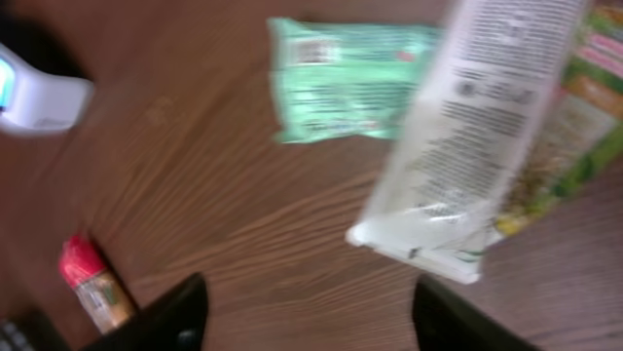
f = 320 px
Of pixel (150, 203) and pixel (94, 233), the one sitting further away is pixel (94, 233).
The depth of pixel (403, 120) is 20.2 centimetres.
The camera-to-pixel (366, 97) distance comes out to 20.9 centimetres.
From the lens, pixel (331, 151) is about 25.5 centimetres away.
